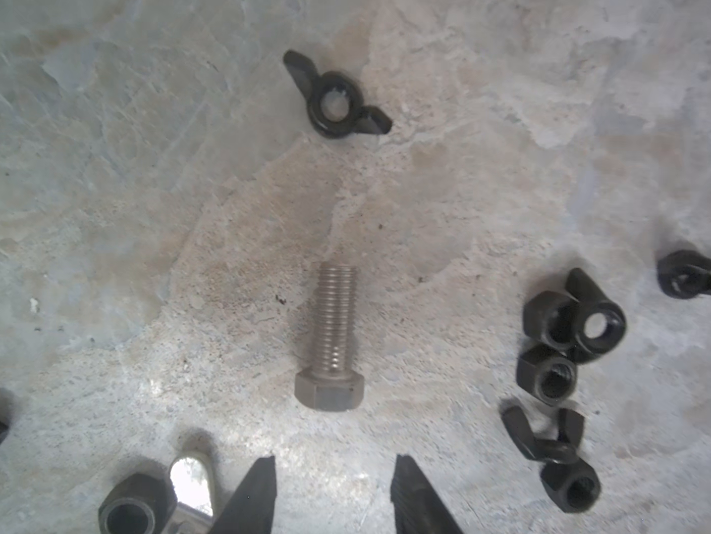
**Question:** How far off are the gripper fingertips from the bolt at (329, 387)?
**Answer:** 42 mm

